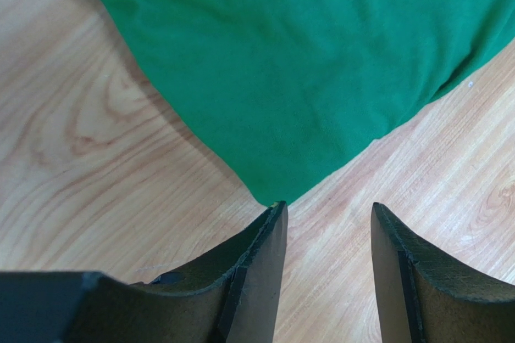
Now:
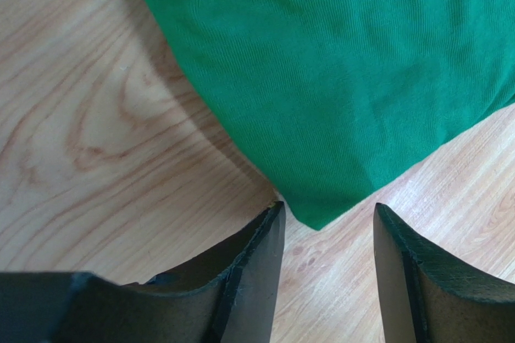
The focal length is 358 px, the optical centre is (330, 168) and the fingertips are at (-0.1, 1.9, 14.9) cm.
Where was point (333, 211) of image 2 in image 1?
[288, 192]
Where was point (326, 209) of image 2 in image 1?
[281, 191]
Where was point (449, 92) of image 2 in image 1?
[375, 79]
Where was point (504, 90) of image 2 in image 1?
[432, 76]
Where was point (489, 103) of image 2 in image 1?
[419, 88]
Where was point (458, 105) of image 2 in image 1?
[386, 90]
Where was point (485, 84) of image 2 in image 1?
[409, 71]
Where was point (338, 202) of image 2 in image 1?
[289, 182]
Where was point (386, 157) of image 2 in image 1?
[326, 139]
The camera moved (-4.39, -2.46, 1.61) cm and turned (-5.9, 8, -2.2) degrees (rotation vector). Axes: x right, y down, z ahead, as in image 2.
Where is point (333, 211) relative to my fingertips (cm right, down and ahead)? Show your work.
Match in image 1: (288, 192)
Lens distortion: small
Without the rotation = (288, 192) rotated by (5.9, -8, 2.2) degrees = (236, 153)
Parallax in x = 236 - 333 = -97 px
Pixels from centre = 236 - 330 = -94 px
Depth = (focal length * move right - pixels from centre * move ahead) / parallax = (358 * (-4.39) - (-94) * 1.61) / (-97) = (-1571.62 - (-151.34)) / (-97) = -1420.28 / (-97) = 14.6 cm
Right of the camera = (x - centre x) * depth / focal length = (333 - 330) * 14.6 / 358 = 0.1 cm
Down from the camera = (y - centre y) * depth / focal length = (211 - 168) * 14.6 / 358 = 1.8 cm
Offset = (right, down, depth) - fingertips = (0.1, 1.8, 14.6) - (-0.1, 1.9, 14.9) = (0.2, -0.1, -0.3) cm
Between the fingers? yes
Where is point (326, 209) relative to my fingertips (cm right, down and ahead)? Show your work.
Match in image 1: (281, 191)
Lens distortion: small
Without the rotation = (281, 191) rotated by (5.9, -8, 2.2) degrees = (229, 151)
Parallax in x = 229 - 326 = -97 px
Pixels from centre = 229 - 330 = -101 px
Depth = (focal length * move right - pixels from centre * move ahead) / parallax = (358 * (-4.39) - (-101) * 1.61) / (-97) = (-1571.62 - (-162.61)) / (-97) = -1409.01 / (-97) = 14.5 cm
Right of the camera = (x - centre x) * depth / focal length = (326 - 330) * 14.5 / 358 = -0.2 cm
Down from the camera = (y - centre y) * depth / focal length = (209 - 168) * 14.5 / 358 = 1.7 cm
Offset = (right, down, depth) - fingertips = (-0.2, 1.7, 14.5) - (-0.1, 1.9, 14.9) = (-0.1, -0.2, -0.4) cm
Between the fingers? yes
